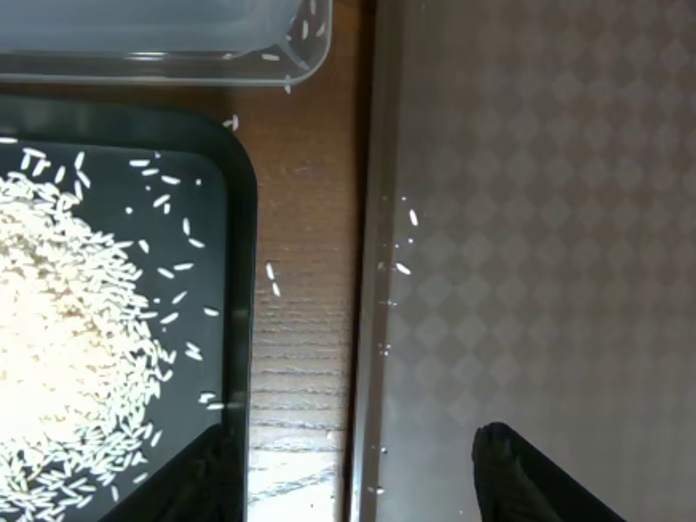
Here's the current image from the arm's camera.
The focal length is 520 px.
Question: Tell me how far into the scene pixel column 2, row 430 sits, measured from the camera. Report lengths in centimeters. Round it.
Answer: 19

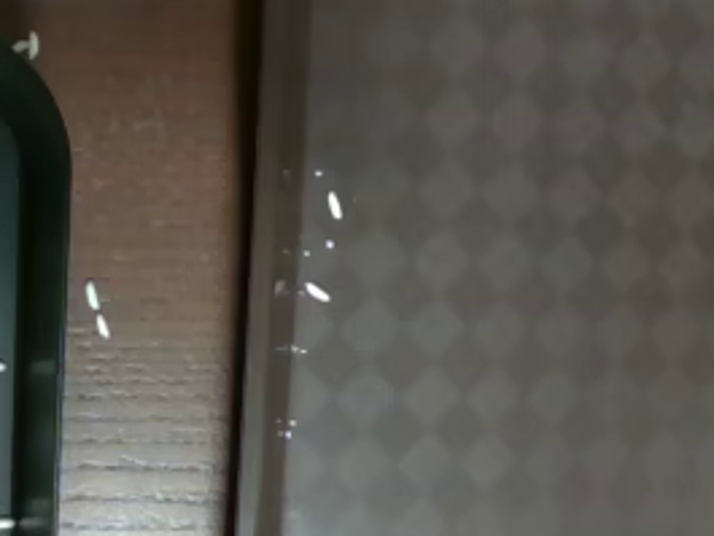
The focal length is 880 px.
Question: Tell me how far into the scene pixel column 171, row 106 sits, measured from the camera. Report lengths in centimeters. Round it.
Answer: 20

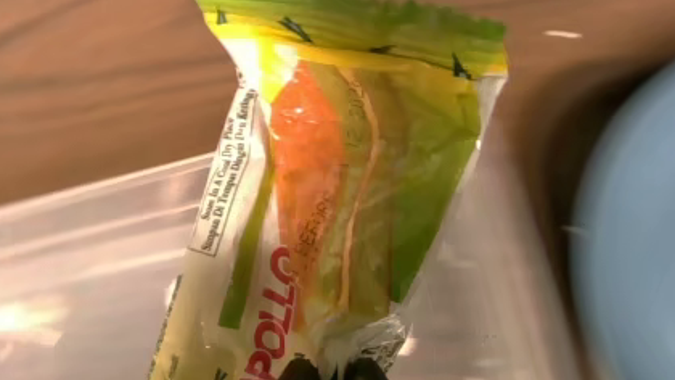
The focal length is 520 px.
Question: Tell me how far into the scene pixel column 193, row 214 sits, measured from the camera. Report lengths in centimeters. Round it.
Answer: 29

